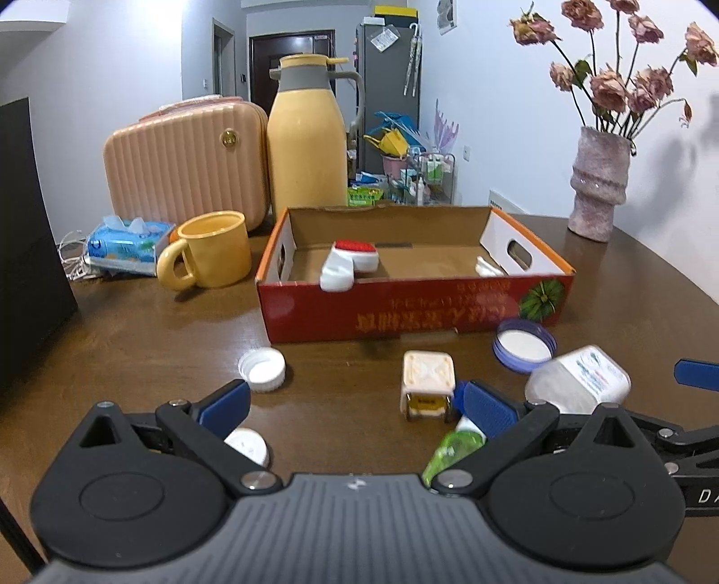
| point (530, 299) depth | 318 millimetres |
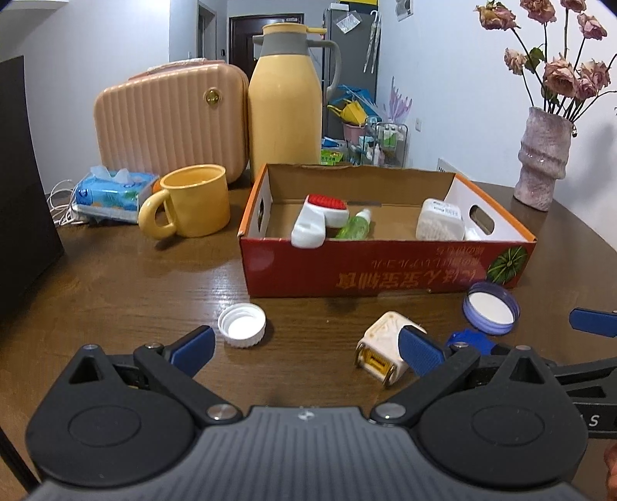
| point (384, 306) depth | 277 millimetres |
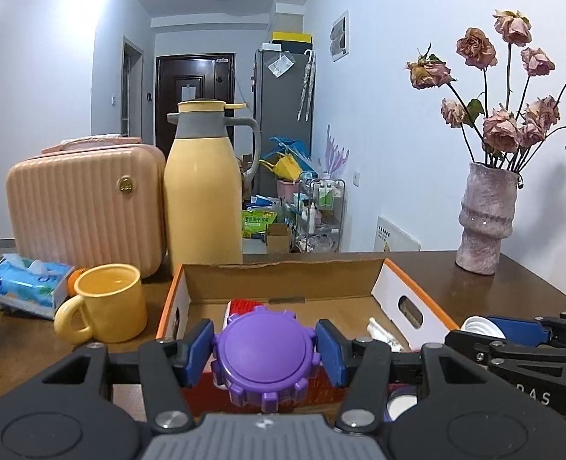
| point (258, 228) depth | 2802 millimetres |
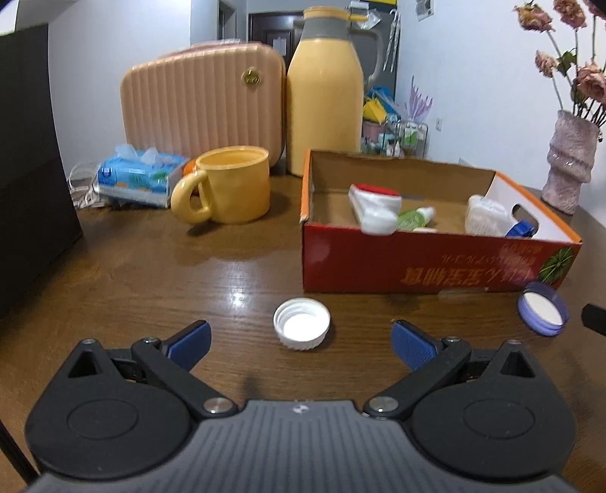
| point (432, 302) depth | 240 millimetres |
